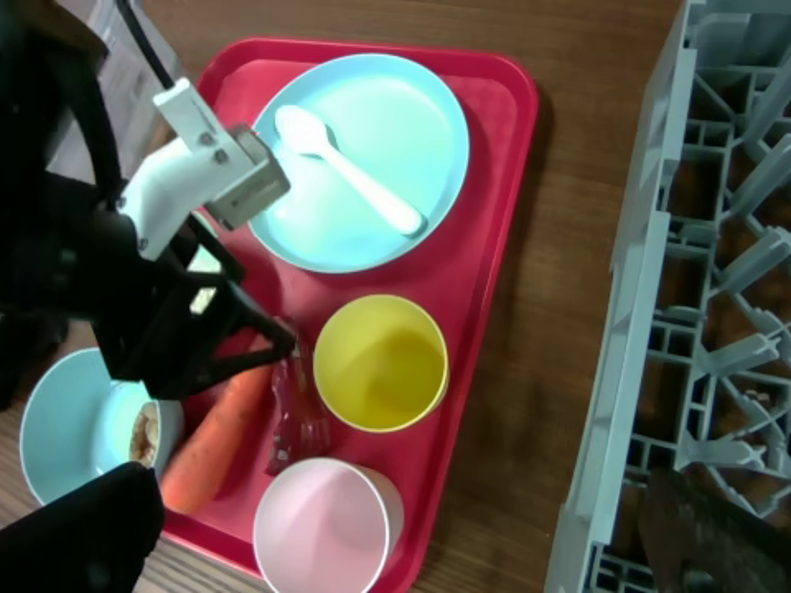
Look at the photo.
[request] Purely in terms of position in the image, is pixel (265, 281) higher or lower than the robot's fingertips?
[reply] higher
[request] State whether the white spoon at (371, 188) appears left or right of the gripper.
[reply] left
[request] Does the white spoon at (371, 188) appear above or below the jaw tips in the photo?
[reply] above
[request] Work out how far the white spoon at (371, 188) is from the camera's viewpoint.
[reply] roughly 0.407 meters
